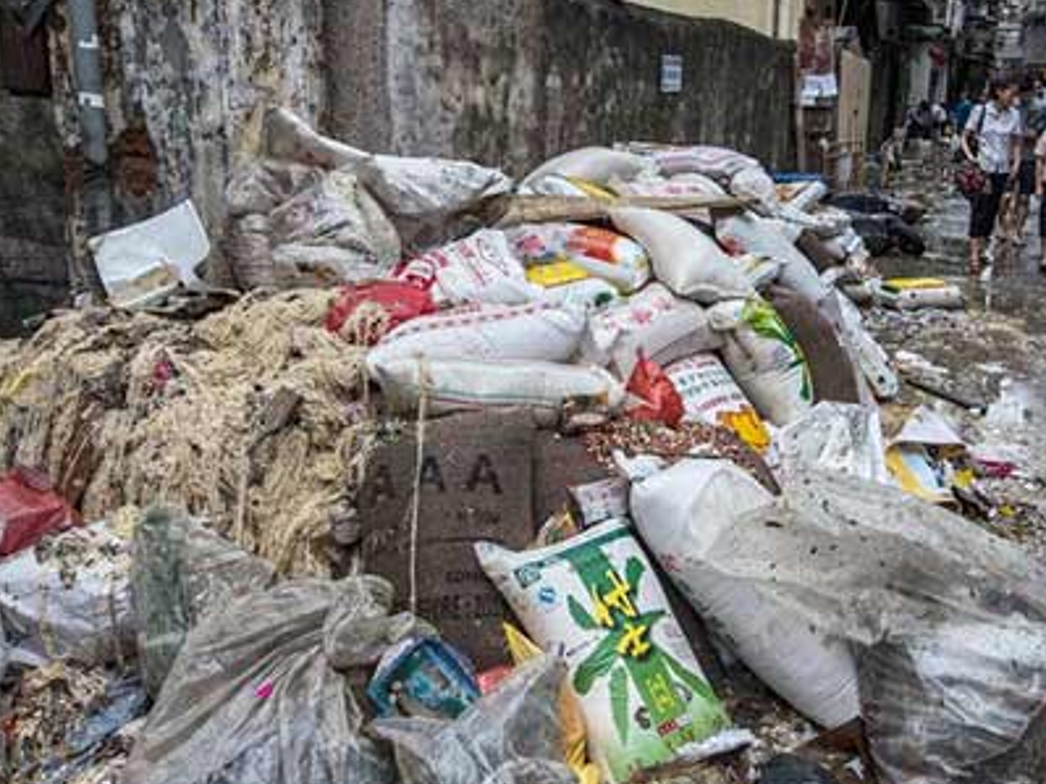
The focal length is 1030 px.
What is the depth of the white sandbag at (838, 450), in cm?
302.5
